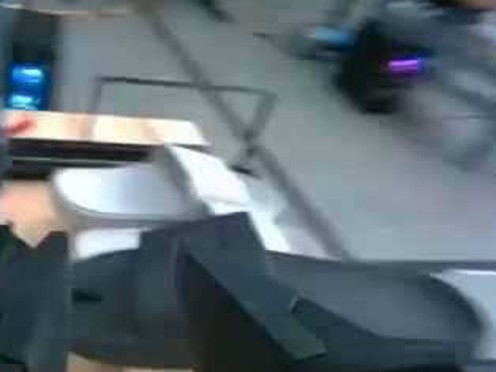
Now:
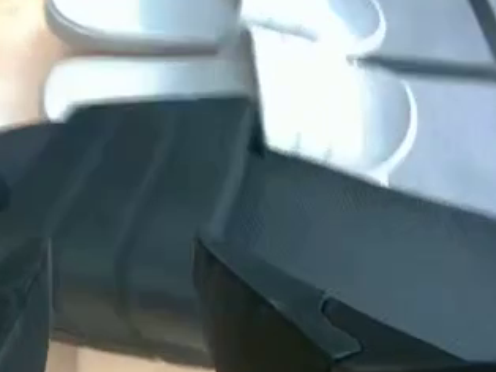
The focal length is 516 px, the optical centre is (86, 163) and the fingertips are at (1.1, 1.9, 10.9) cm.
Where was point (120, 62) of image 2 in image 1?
[118, 231]
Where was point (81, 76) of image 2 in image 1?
[95, 239]
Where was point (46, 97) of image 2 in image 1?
[78, 250]
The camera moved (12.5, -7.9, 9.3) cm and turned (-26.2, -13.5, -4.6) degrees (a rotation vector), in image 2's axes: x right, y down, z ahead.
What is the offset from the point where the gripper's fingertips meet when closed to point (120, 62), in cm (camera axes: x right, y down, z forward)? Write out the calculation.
Same point in image 1: (118, 231)
Lens distortion: small
With the camera's turn undone = (118, 231) rotated by (26.2, 13.5, 4.6) degrees = (255, -7)
Parallax in x = 255 - 120 = 135 px
Pixels from centre = 255 - 86 = 169 px
Depth = (focal length * move right - pixels from centre * move ahead) / parallax = (516 * 12.5 - 169 * 9.3) / 135 = (6450 - 1571.7) / 135 = 4878.3 / 135 = 36.1 cm
Right of the camera = (x - centre x) * depth / focal length = (120 - 86) * 36.1 / 516 = 2.4 cm
Down from the camera = (y - centre y) * depth / focal length = (62 - 163) * 36.1 / 516 = -7.1 cm
From the fingertips = (right, down, depth) - fingertips = (2.4, -7.1, 36.1) - (1.1, 1.9, 10.9) = (1.3, -9.0, 25.2) cm
Between the fingers? no
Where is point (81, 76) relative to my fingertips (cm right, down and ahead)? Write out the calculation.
Same point in image 1: (95, 239)
Lens distortion: small
With the camera's turn undone = (95, 239) rotated by (26.2, 13.5, 4.6) degrees = (228, 1)
Parallax in x = 228 - 81 = 147 px
Pixels from centre = 228 - 86 = 142 px
Depth = (focal length * move right - pixels from centre * move ahead) / parallax = (516 * 12.5 - 142 * 9.3) / 147 = (6450 - 1320.6) / 147 = 5129.4 / 147 = 34.9 cm
Right of the camera = (x - centre x) * depth / focal length = (81 - 86) * 34.9 / 516 = -0.3 cm
Down from the camera = (y - centre y) * depth / focal length = (76 - 163) * 34.9 / 516 = -5.9 cm
From the fingertips = (right, down, depth) - fingertips = (-0.3, -5.9, 34.9) - (1.1, 1.9, 10.9) = (-1.4, -7.8, 24.0) cm
Between the fingers? no
